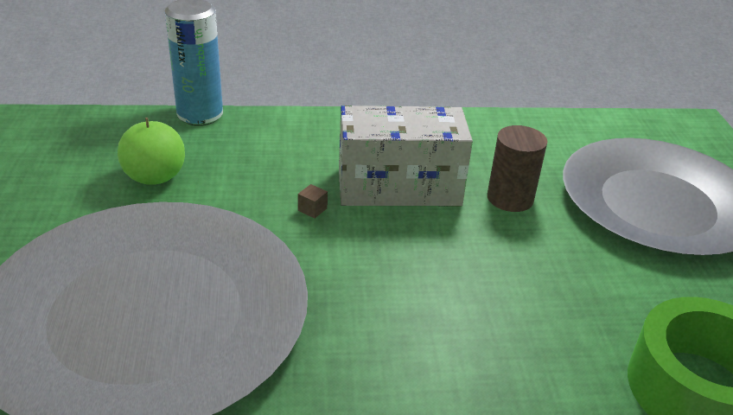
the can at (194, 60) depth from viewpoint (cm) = 82
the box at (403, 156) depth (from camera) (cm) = 73
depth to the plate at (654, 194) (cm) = 80
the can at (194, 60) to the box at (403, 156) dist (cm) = 26
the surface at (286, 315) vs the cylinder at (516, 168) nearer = surface at (286, 315)
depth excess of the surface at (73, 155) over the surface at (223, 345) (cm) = 21
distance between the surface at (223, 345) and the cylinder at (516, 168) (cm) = 33
